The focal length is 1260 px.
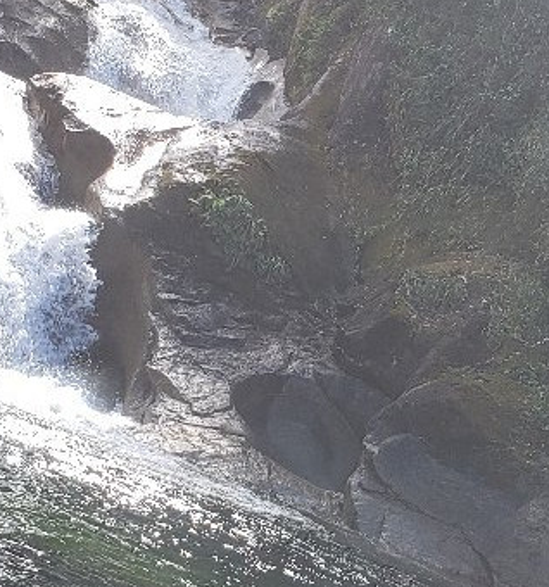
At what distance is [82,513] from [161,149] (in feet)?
45.7

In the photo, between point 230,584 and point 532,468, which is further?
point 532,468

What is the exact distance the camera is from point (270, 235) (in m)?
27.9

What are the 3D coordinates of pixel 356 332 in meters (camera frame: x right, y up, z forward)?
(1.72, -0.82, 26.36)

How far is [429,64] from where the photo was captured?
33.6m

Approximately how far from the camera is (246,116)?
37.2 metres

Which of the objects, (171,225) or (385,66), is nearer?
(171,225)

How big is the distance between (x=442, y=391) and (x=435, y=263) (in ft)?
15.1

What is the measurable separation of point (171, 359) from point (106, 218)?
13.7ft

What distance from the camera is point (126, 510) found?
1821 cm

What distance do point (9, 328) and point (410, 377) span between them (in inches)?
315

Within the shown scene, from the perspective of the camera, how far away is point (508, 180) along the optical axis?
30.3 m

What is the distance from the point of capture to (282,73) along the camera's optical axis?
38.1 meters

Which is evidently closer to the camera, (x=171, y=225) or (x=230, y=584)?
(x=230, y=584)

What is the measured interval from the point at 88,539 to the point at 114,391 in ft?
30.7

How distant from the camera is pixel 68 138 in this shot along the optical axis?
30.2m

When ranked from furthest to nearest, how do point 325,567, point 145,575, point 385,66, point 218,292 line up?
1. point 385,66
2. point 218,292
3. point 325,567
4. point 145,575

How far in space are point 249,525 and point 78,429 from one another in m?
4.16

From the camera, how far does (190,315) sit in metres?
26.0

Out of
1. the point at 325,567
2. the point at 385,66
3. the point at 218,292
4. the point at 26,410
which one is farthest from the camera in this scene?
the point at 385,66

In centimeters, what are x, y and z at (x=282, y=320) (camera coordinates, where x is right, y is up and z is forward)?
(18, -58, 2699)

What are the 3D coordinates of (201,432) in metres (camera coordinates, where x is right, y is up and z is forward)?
(-1.34, -2.57, 23.51)

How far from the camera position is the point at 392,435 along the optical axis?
78.1ft
